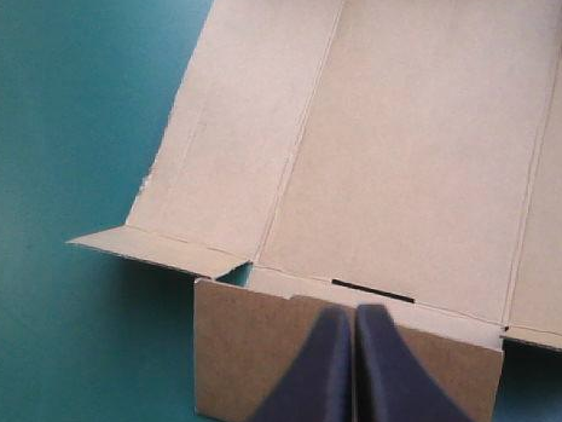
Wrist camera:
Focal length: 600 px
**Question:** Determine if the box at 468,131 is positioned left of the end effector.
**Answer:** Nope

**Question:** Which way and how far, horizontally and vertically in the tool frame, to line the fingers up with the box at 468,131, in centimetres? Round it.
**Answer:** Right by 8cm / down by 3cm

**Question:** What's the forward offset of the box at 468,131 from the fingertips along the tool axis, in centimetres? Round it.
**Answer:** Approx. 30cm

